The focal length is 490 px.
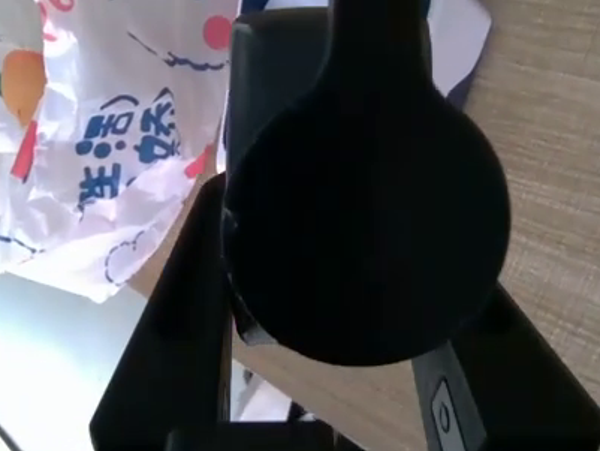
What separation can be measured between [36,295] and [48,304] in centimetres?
8.4

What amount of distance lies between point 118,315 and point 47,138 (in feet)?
4.450

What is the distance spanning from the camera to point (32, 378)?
1688 mm

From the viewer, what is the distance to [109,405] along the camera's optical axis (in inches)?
2.81

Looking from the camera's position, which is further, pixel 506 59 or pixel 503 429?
pixel 506 59

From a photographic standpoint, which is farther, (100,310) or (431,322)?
(100,310)

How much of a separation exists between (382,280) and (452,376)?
2.8 centimetres

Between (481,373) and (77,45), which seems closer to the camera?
(481,373)

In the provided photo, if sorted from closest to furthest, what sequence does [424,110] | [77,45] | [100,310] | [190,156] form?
[424,110], [77,45], [190,156], [100,310]

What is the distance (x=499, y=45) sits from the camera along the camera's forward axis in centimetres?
21.8

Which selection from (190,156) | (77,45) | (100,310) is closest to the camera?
(77,45)

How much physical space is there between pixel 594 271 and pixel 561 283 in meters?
0.013

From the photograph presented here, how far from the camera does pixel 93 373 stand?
4.923ft

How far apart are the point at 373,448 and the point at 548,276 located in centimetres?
12.3

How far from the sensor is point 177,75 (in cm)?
23.5

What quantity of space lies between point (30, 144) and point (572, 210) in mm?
230

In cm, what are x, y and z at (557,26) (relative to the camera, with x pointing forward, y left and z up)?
(20.5, -10.6, 8.2)

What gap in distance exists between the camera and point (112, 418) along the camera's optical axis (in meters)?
0.070

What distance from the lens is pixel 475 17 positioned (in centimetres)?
19.0

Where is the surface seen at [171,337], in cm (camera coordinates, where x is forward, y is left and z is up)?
(8.3, 2.2, -1.9)

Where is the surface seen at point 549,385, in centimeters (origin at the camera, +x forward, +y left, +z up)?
(7.6, -3.8, -2.4)

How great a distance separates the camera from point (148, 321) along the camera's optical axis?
0.278 feet

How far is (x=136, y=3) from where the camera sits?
20.7 centimetres
